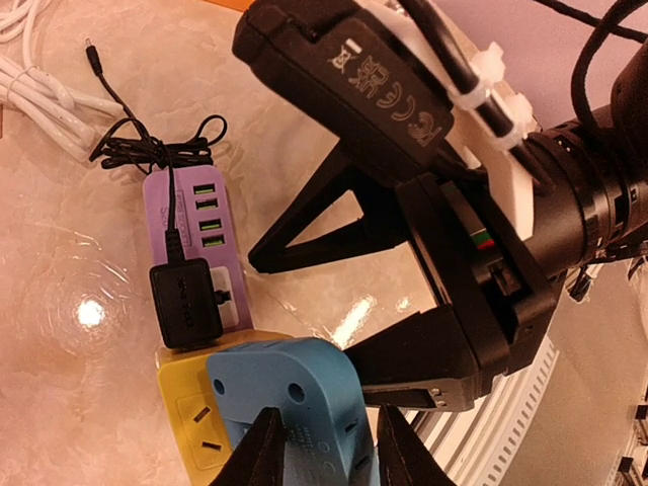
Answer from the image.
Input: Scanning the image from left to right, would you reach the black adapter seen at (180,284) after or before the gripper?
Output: before
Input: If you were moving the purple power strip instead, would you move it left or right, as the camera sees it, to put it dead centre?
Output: right
